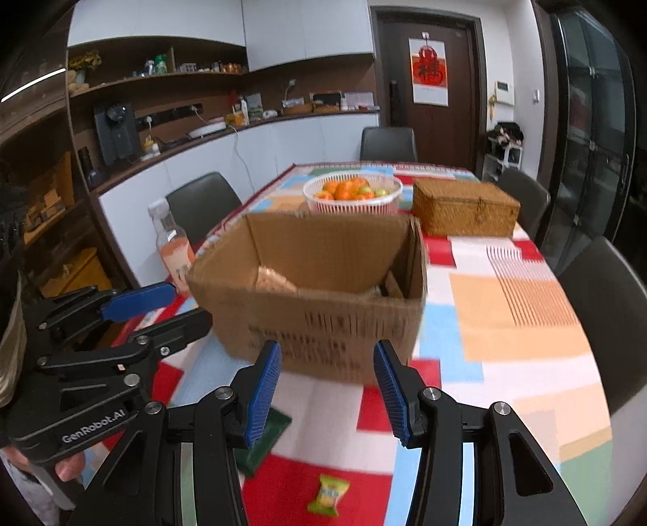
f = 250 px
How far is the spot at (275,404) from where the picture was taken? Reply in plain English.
I'd say 10.5 inches.

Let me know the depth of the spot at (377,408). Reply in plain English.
Estimated at 10.0 inches.

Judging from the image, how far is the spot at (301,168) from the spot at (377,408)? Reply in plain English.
About 43.7 inches.

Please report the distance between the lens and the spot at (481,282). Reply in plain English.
I'd estimate 15.4 inches.

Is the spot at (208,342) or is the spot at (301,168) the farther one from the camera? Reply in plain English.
It's the spot at (301,168).

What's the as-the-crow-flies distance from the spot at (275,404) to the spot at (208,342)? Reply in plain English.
Just about 6.2 inches.

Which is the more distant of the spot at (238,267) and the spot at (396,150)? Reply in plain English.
Probably the spot at (396,150).

